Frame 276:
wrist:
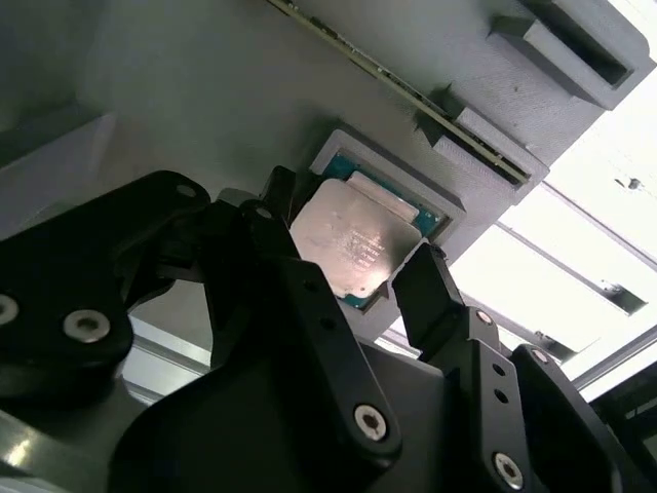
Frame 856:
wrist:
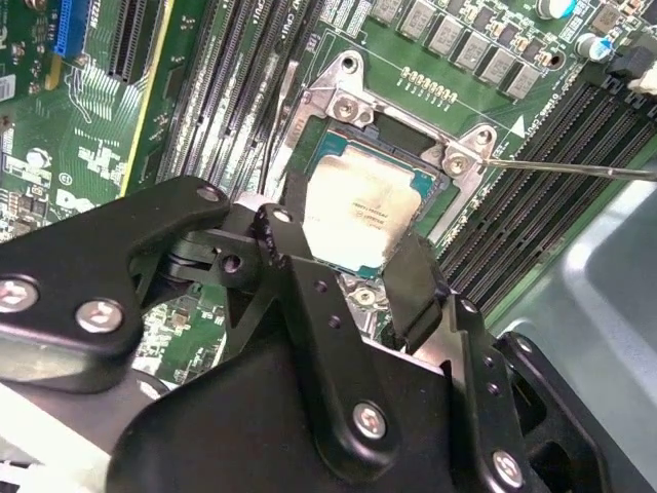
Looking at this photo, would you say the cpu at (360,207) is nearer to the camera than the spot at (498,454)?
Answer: no
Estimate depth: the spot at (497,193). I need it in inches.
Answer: 6.3
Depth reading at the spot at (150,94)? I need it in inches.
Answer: 4.5
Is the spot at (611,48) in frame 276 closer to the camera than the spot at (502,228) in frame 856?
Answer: yes
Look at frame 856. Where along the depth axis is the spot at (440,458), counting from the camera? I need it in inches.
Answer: 2.8
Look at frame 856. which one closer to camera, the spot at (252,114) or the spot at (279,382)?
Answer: spot at (279,382)
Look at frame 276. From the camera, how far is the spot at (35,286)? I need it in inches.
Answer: 2.4
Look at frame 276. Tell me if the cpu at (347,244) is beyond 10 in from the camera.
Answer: no
